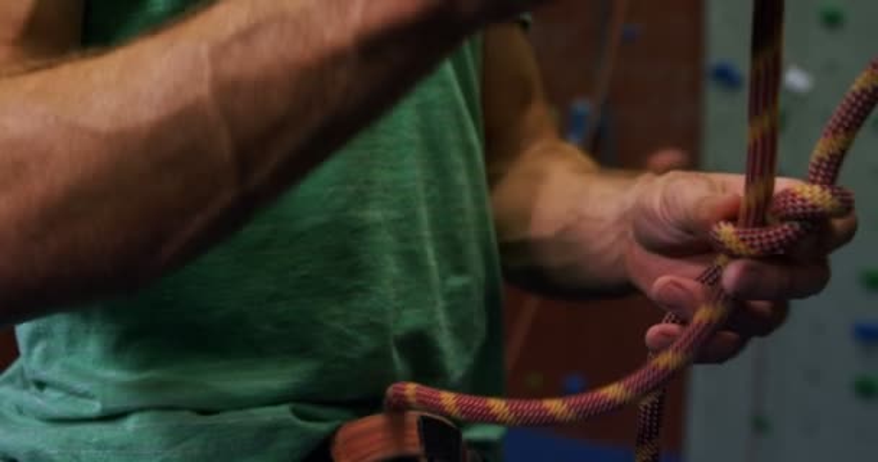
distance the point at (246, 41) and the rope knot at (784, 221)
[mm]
235 mm
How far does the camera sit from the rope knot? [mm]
660 mm
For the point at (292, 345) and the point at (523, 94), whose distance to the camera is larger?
the point at (523, 94)
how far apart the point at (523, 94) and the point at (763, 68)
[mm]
347 mm
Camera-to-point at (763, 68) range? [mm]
641 mm
